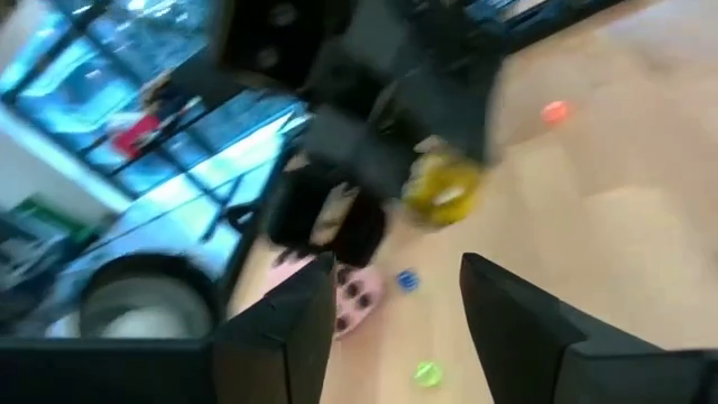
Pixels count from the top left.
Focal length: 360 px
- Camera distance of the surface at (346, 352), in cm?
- I'd say 32.5 cm.
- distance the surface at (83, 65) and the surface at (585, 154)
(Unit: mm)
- Roughly 2944 mm.
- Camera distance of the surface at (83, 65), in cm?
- Maybe 231.4 cm.
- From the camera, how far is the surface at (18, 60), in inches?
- 91.5 in from the camera.
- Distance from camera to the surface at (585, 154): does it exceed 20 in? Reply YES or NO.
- NO
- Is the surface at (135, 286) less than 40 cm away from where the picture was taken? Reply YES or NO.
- YES
